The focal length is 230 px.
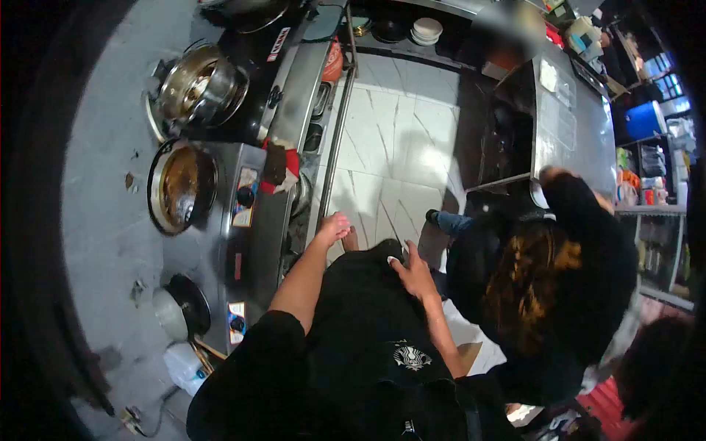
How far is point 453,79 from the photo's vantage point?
134.4cm

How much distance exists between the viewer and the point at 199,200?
1.778 ft

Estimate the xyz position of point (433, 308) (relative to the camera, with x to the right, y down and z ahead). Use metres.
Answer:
(0.155, 0.201, 0.440)

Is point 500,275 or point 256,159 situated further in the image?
point 256,159

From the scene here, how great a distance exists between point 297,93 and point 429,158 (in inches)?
39.83

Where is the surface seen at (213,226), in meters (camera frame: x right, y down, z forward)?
(-0.427, 0.031, 0.552)

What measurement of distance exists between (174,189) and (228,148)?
23.5cm

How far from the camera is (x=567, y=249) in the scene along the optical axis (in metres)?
0.28

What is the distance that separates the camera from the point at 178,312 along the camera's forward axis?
0.51m

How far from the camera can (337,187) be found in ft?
4.72

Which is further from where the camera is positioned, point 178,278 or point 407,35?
point 407,35

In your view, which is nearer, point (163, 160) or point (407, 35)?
point (163, 160)

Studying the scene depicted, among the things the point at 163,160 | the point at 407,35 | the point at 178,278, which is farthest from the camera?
the point at 407,35

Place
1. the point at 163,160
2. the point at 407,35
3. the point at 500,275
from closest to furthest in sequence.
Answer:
the point at 500,275
the point at 163,160
the point at 407,35

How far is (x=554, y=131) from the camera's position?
0.58 m

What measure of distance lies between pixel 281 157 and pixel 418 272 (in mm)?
502

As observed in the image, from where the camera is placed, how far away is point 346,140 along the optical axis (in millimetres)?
1441

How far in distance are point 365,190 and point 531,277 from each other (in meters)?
1.19

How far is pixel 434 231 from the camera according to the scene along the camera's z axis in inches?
53.89

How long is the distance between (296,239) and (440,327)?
105.2 centimetres

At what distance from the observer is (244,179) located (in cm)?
57.3

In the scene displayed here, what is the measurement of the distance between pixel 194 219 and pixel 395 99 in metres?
1.38

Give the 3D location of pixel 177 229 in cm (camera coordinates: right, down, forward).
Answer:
(-57.9, 4.6, 53.9)
